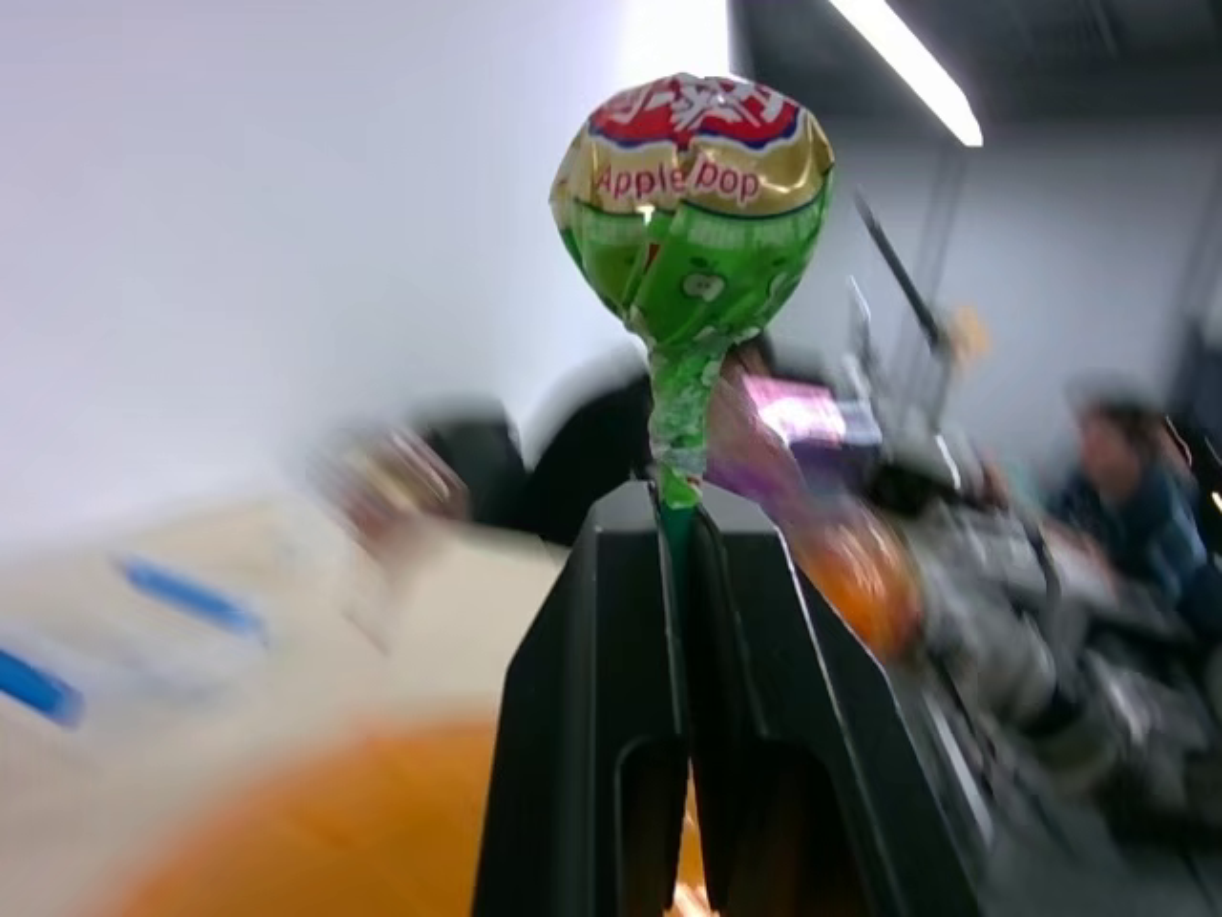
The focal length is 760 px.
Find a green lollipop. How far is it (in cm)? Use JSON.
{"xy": [692, 213], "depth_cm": 8.4}
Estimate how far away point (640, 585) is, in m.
0.069
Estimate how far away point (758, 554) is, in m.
0.077
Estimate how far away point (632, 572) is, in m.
0.071
